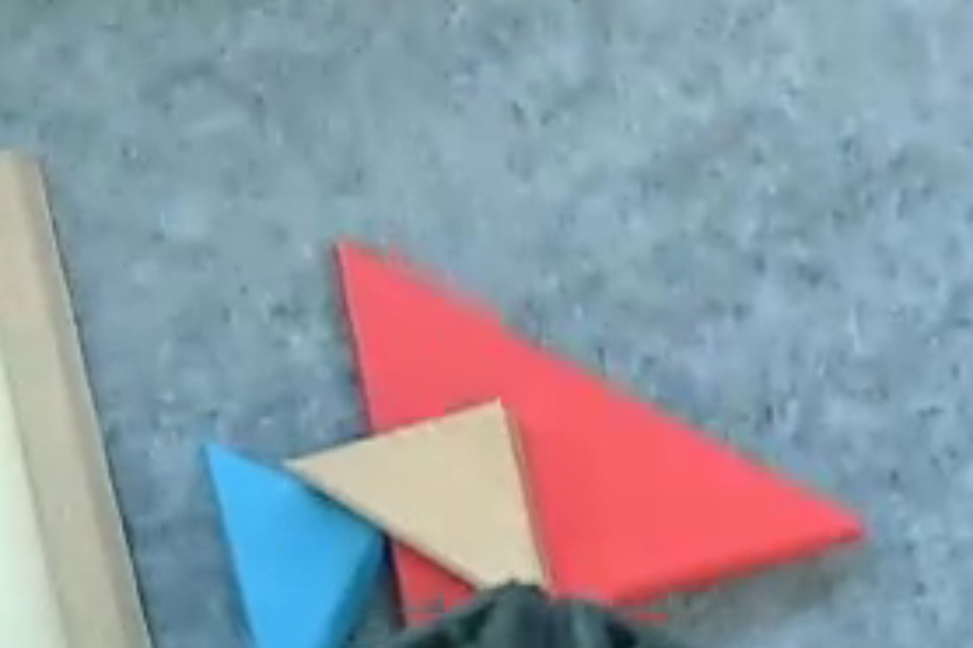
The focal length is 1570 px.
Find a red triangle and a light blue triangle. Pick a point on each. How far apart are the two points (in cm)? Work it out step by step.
Red triangle: at (649, 509), depth ~ 22.8 cm
Light blue triangle: at (306, 558), depth ~ 23.2 cm
Difference across the image ~ 5.1 cm
Depth difference = 23.2 - 22.8 = 0.4 cm
Total distance = sqrt(difference across the image**2 + depth difference**2) = sqrt(5.1**2 + 0.4**2) = 5.1 cm
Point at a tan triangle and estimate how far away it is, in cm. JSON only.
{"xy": [439, 488], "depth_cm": 22.7}
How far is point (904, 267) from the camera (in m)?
0.244
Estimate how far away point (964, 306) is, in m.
0.241
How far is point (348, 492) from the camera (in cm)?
22.8
